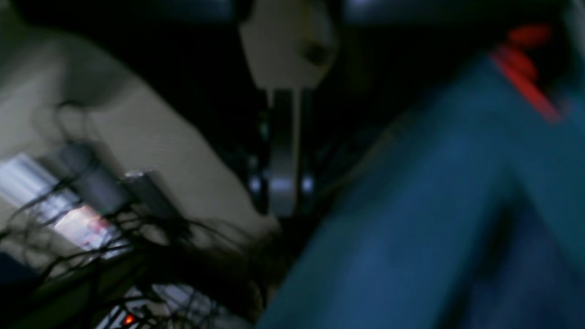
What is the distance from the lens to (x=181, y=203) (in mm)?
723

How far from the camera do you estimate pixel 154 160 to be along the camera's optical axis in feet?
2.360

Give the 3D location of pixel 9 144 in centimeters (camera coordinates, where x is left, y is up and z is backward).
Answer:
(60.5, 4.2, -63.3)

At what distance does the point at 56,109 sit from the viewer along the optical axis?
2.215ft

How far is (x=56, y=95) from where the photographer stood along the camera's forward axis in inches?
26.75

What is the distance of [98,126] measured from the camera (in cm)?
69.5

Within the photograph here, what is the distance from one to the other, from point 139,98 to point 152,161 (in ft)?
0.536

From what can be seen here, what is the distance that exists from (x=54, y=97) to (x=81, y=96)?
0.167ft

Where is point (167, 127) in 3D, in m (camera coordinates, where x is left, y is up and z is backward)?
(0.324, 0.093, -0.742)

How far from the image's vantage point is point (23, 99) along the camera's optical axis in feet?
2.151

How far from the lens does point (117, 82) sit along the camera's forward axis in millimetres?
725

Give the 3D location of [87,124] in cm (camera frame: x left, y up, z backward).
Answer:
(47.8, 9.4, -69.0)

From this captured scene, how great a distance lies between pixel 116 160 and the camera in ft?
2.281

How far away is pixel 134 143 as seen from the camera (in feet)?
2.338
